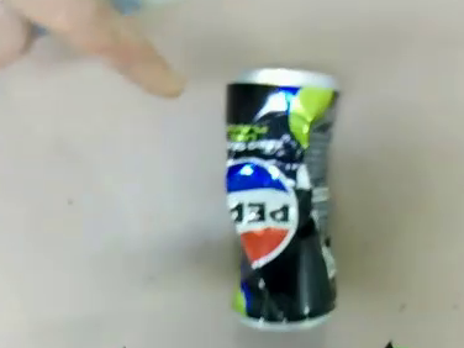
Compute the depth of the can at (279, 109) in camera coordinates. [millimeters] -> The can at (279, 109) is at a depth of 173 millimeters.
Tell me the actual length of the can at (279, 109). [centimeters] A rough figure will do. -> At full length, the can at (279, 109) measures close to 11 centimeters.
